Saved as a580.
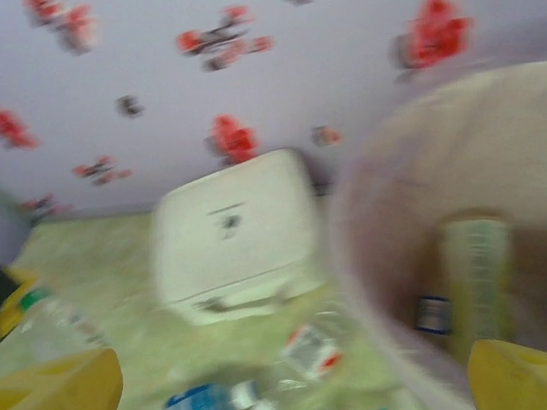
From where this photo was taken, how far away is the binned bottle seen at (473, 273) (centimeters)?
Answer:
About 36.9 cm
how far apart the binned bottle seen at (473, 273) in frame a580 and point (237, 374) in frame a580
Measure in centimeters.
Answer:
About 34.0 cm
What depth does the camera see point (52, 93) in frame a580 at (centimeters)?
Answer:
About 61.8 cm
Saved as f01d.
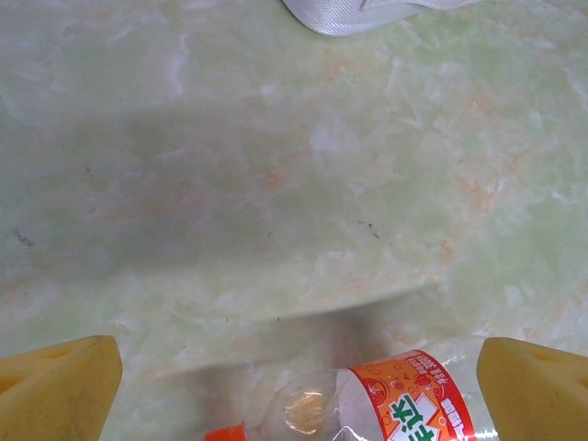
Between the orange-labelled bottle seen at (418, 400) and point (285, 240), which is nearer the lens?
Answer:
The orange-labelled bottle seen at (418, 400)
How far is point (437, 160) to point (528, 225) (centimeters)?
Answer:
About 8.1 cm
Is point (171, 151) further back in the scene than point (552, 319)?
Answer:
No
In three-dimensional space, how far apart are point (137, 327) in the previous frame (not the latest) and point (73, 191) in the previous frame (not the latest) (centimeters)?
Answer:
About 37.4 cm
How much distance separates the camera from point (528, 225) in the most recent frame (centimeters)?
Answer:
About 25.3 cm
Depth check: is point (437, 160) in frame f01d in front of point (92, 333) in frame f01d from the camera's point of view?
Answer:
No
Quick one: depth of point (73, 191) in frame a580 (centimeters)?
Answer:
About 83.4 cm
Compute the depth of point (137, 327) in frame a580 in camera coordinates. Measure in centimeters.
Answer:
About 62.9 cm
